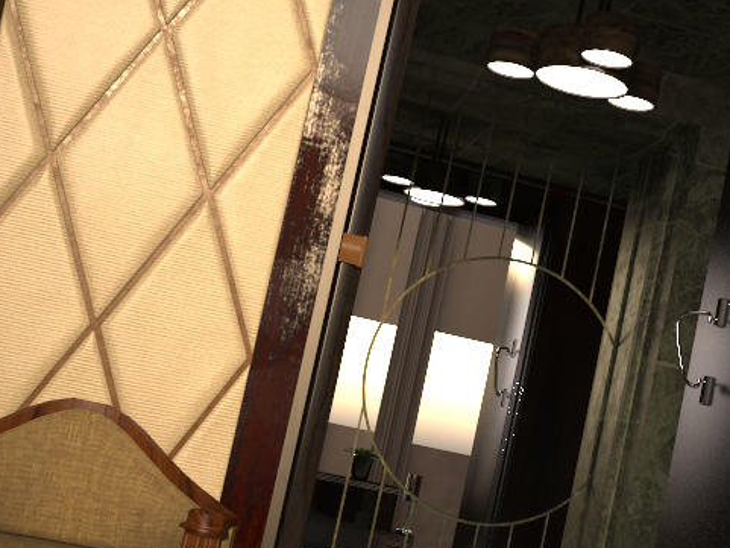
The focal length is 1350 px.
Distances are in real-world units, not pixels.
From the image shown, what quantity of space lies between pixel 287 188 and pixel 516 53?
1.27 metres

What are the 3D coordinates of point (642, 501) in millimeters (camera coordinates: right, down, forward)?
(916, 752, 4362)

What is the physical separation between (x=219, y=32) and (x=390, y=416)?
2169 mm

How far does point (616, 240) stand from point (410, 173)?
2.56ft

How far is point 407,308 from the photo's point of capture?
4637mm

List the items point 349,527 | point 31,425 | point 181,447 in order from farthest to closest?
point 349,527, point 181,447, point 31,425

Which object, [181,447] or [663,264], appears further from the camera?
[663,264]

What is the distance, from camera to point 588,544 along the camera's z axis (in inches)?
178

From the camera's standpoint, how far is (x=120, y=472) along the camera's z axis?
7.95 feet

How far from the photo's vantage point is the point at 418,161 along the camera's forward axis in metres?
4.70

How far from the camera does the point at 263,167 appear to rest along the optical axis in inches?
105

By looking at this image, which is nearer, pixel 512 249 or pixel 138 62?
pixel 138 62

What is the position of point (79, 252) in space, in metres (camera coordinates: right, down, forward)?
(-0.53, -0.04, 2.61)

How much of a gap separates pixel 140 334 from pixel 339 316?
0.44 metres

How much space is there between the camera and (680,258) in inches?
176

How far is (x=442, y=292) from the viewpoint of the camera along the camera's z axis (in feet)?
15.3

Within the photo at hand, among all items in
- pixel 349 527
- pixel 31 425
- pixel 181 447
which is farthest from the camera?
pixel 349 527

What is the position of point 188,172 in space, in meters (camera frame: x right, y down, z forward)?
(-0.34, -0.19, 2.65)

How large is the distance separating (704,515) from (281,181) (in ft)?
5.01

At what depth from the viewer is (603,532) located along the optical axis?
14.6 ft

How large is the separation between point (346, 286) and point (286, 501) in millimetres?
465

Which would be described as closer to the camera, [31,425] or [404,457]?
[31,425]

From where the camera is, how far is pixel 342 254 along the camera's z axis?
2839mm
